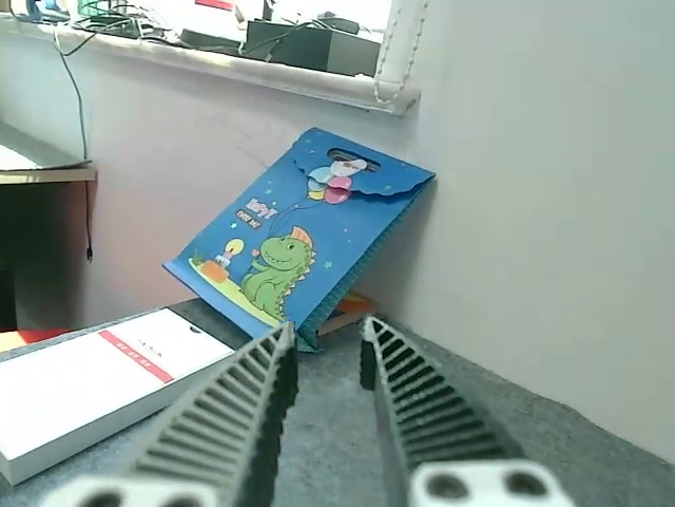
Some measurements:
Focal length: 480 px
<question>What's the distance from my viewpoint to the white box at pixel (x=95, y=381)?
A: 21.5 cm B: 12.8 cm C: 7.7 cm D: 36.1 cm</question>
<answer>D</answer>
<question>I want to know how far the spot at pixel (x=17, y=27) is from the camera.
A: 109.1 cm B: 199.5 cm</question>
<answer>A</answer>
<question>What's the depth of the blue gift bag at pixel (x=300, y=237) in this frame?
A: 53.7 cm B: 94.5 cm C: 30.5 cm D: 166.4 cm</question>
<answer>A</answer>
